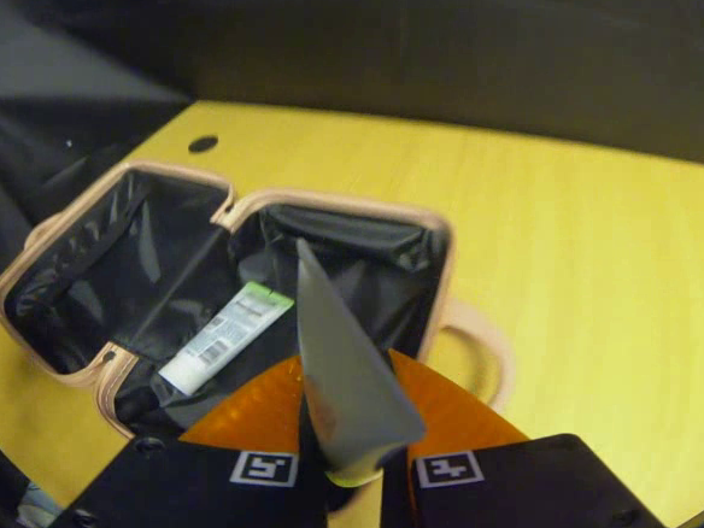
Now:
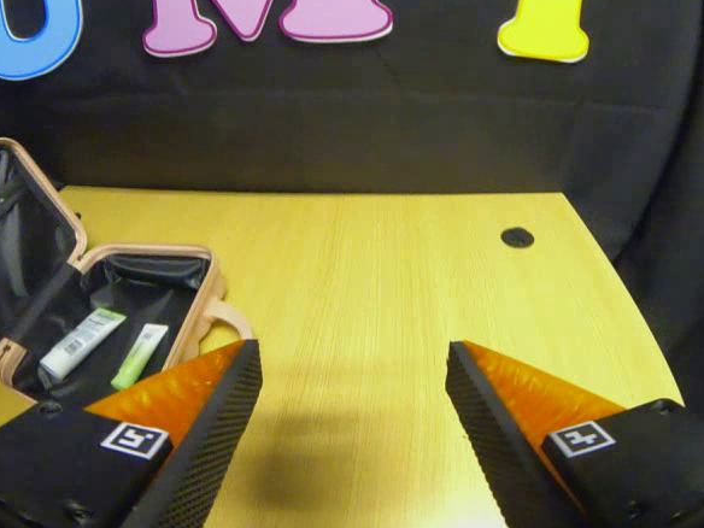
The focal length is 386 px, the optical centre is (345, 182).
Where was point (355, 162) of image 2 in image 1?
[603, 108]
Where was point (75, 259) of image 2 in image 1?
[222, 214]
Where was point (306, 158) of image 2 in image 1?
[548, 95]
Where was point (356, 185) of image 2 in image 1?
[594, 137]
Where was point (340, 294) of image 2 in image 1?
[593, 286]
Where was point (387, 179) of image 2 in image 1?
[630, 135]
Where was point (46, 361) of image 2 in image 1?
[168, 372]
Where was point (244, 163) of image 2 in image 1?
[463, 91]
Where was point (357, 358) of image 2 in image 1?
[614, 377]
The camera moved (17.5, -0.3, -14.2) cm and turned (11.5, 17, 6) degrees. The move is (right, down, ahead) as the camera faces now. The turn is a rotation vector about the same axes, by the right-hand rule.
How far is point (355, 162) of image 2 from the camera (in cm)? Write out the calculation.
Match in image 1: (603, 108)
Lens distortion: too large to triangulate
Estimated depth ≈ 65.5 cm
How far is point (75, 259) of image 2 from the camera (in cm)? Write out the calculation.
Match in image 1: (222, 214)
Lens distortion: too large to triangulate
Estimated depth ≈ 46.2 cm
